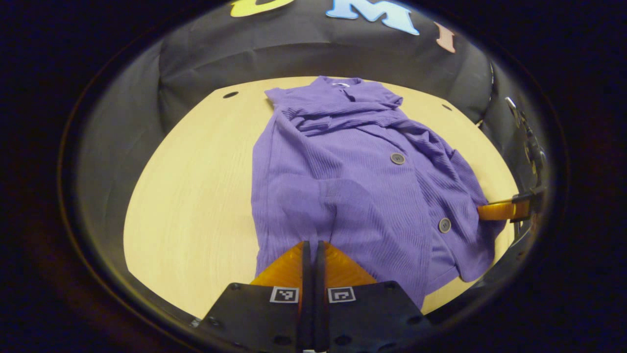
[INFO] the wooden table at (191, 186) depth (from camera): 7.7 inches
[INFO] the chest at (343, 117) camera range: 10.0 inches
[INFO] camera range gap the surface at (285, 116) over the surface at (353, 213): 3.2 inches
